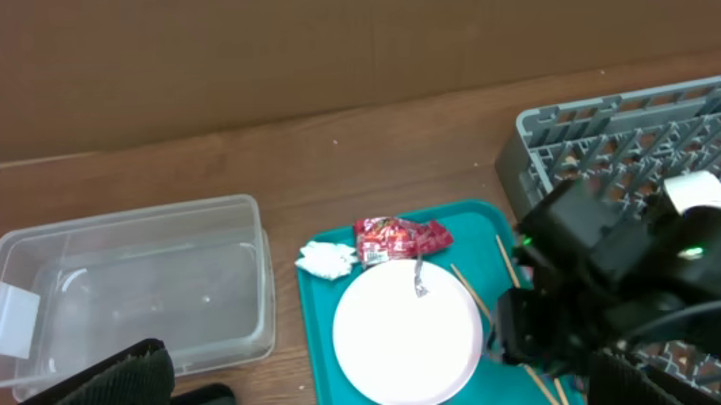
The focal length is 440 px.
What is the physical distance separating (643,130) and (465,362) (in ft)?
1.496

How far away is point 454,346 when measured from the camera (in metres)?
0.547

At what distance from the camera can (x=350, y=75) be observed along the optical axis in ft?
2.287

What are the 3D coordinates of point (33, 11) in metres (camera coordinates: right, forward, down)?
(-0.383, 0.535, -0.224)

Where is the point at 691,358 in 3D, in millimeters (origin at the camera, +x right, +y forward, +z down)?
(411, 518, 193)

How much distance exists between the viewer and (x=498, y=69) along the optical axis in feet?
2.446

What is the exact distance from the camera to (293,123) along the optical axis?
745 mm

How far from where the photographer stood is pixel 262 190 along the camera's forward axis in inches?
26.89

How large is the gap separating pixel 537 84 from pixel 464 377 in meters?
0.524

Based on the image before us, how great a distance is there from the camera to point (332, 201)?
66.7 centimetres

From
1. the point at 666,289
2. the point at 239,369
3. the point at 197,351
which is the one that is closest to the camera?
the point at 666,289

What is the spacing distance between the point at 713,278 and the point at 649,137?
0.545m

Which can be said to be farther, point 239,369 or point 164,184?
point 164,184

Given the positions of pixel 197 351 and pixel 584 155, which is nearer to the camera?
pixel 197 351

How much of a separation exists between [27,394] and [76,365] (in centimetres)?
5.6

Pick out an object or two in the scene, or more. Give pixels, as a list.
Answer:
- clear tub (124,295)

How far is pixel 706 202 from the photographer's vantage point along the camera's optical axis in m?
0.524

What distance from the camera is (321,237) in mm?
622
